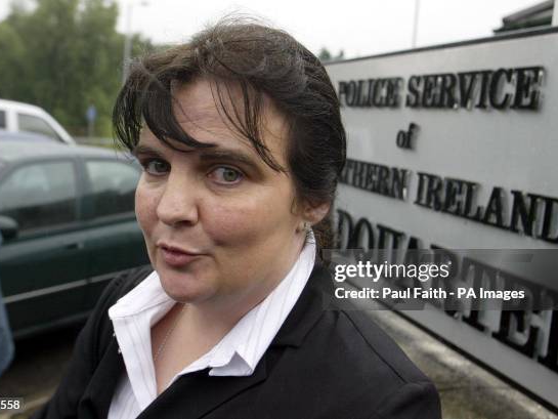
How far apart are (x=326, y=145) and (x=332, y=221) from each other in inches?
19.7

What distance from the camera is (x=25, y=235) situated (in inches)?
145

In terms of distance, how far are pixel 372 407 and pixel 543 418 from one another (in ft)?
5.00

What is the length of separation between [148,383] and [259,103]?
0.72 meters

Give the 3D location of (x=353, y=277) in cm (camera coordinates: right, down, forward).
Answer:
(23, 21, 174)

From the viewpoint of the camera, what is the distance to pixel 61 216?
397 cm

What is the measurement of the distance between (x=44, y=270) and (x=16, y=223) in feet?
1.19

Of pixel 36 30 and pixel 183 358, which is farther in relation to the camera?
pixel 36 30

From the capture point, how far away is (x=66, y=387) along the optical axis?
150 cm

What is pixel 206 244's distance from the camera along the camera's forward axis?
3.91 feet

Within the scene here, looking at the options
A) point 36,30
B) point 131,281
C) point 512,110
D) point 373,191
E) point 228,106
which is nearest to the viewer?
point 228,106

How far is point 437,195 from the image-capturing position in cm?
264

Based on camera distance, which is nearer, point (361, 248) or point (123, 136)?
point (123, 136)

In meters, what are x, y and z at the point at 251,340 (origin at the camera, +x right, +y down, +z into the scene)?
(-0.06, 0.29, 1.23)

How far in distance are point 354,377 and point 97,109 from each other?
105ft

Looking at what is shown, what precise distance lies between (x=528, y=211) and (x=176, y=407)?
1.50 metres

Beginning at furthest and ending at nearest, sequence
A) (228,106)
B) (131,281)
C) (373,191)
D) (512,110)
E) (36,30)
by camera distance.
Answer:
(36,30), (373,191), (512,110), (131,281), (228,106)

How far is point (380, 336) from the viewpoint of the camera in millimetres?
1324

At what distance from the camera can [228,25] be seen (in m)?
1.35

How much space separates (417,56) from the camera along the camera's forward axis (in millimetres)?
2860

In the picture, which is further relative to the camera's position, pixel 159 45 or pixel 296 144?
pixel 159 45

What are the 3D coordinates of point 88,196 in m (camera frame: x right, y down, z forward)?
(-1.42, -0.10, 4.18)

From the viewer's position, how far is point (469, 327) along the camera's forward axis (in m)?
2.35
